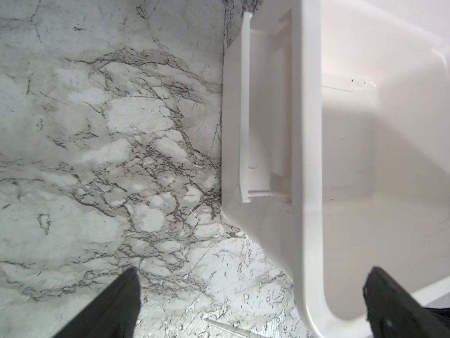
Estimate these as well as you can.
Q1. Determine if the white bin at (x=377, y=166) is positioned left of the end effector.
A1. no

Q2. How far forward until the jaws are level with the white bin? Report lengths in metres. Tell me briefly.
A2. Around 0.293 m forward.

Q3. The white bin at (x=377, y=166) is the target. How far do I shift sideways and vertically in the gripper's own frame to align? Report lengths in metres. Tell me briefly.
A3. You'd move 0.214 m right and 0.140 m down.

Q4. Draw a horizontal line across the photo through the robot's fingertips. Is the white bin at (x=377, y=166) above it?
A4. Yes.

